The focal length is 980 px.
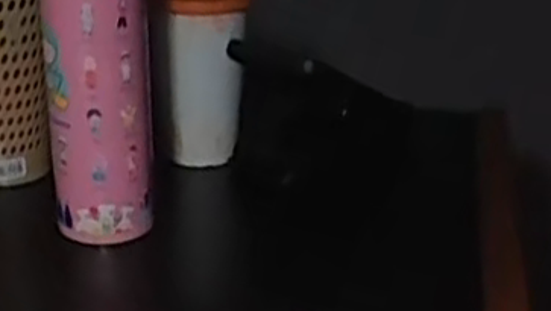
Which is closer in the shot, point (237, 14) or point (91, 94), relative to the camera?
point (91, 94)

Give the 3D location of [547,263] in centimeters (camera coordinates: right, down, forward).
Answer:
(28.3, 11.3, 105.1)

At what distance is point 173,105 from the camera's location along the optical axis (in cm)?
69.3

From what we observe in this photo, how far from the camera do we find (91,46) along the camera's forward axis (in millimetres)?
553

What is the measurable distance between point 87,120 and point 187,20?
0.404 ft

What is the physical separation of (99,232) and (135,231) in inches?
0.90

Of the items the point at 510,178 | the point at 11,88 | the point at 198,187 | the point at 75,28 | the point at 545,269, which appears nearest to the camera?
the point at 75,28

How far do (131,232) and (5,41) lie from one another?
0.505 ft

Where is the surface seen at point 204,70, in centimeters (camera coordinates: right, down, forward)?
(-5.0, -5.9, 68.2)

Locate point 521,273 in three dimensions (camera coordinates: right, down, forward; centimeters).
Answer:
(25.7, 12.5, 104.9)

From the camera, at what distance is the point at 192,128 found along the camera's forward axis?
2.306 ft

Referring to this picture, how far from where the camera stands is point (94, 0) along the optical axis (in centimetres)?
54.2

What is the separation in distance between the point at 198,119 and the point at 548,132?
0.354 meters

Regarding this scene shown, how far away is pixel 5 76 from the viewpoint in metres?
0.645

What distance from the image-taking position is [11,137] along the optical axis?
66.7cm

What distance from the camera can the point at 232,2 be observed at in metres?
0.653

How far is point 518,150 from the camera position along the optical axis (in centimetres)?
90.5

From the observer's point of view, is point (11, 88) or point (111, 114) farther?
point (11, 88)

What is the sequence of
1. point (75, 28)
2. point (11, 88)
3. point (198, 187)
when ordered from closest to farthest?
1. point (75, 28)
2. point (11, 88)
3. point (198, 187)

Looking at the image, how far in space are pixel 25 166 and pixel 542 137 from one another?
46.6 cm

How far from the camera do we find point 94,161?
583mm

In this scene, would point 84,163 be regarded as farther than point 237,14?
No

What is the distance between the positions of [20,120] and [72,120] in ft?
0.347
